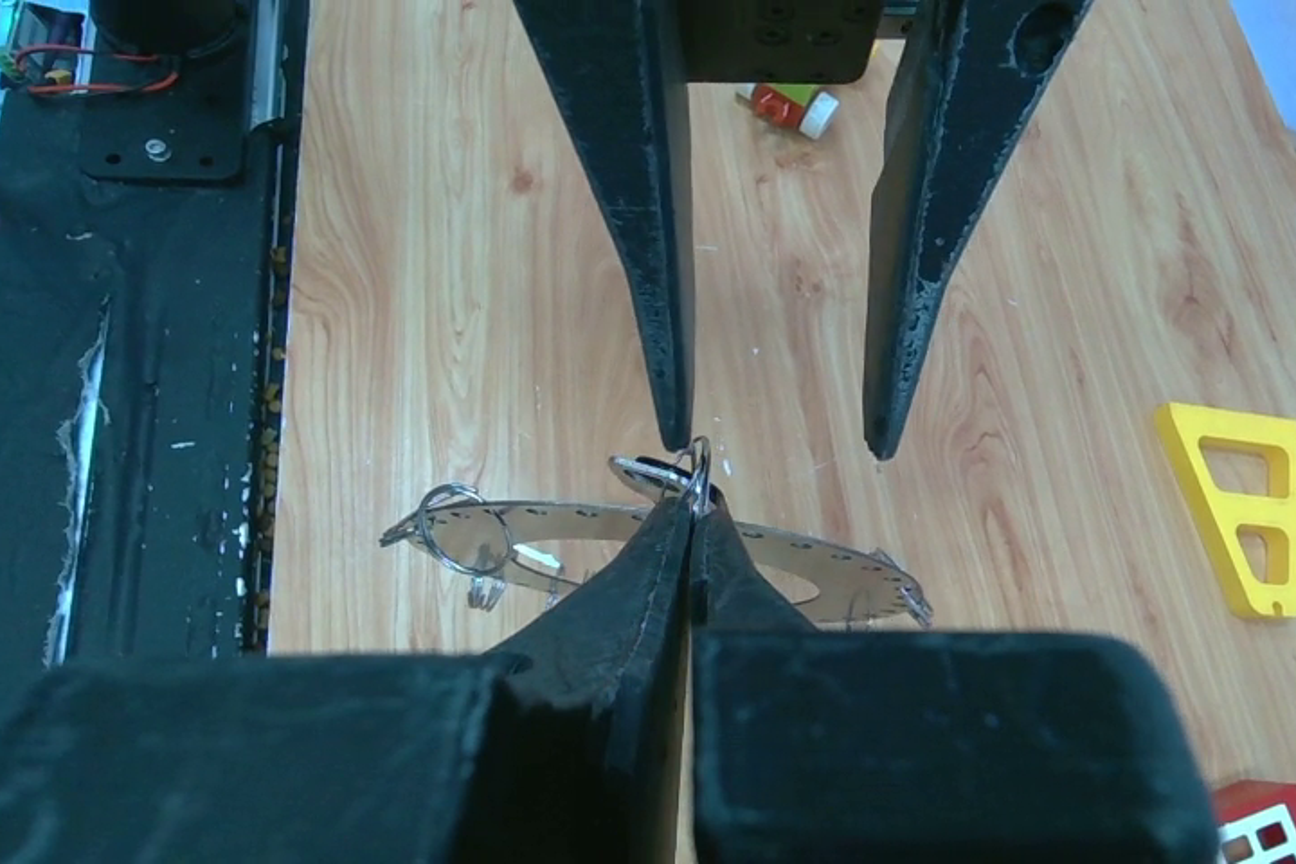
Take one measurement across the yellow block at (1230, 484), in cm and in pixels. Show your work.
Physical size ≈ 12.2 cm
Opposite edges: (1229, 411), (1233, 613)
Size in the image = √((1233 - 1229)² + (613 - 411)²) = 202 px
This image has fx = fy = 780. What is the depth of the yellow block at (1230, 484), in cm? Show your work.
Depth = focal length × physical size / size in the image = 780 × 12.2 / 202 = 47.1 cm
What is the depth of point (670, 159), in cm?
11.7
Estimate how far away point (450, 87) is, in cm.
44.5
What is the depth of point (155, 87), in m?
0.393
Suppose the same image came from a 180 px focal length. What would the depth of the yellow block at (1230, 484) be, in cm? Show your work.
Depth = focal length × physical size / size in the image = 180 × 12.2 / 202 = 10.9 cm
